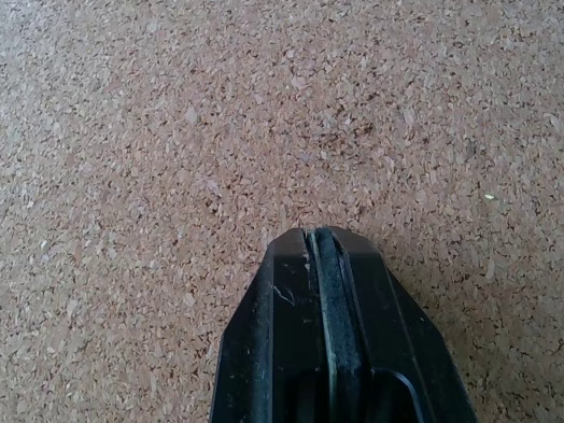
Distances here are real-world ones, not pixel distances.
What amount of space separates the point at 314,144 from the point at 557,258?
0.212 feet

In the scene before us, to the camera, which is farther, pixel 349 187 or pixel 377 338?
pixel 349 187

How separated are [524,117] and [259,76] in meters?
0.07

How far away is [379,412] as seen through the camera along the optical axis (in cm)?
5.9

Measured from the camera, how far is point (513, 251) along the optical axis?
10.0cm

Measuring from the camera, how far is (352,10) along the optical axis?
0.421 ft

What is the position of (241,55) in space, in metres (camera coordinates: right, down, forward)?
(-0.012, -0.048, 0.130)

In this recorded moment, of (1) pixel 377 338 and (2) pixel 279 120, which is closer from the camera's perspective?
(1) pixel 377 338

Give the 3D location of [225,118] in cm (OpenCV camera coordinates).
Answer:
(-1.7, -2.7, 12.4)

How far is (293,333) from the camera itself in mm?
62

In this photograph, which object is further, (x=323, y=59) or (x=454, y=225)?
(x=323, y=59)

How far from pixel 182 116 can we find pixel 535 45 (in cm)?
10.1

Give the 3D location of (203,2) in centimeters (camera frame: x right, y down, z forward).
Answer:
(-2.6, -6.9, 13.9)

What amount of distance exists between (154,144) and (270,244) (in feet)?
0.18

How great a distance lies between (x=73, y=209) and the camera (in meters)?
0.12

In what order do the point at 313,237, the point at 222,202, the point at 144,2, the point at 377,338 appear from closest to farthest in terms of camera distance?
the point at 377,338 < the point at 313,237 < the point at 222,202 < the point at 144,2

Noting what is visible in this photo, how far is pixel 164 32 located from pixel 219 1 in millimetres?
21

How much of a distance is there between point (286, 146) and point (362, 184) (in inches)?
0.92

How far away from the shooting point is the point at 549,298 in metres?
0.10

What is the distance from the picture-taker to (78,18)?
14.7cm

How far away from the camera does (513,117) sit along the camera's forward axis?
0.11 meters

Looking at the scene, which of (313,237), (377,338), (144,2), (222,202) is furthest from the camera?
(144,2)

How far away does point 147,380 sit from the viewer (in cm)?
10.5
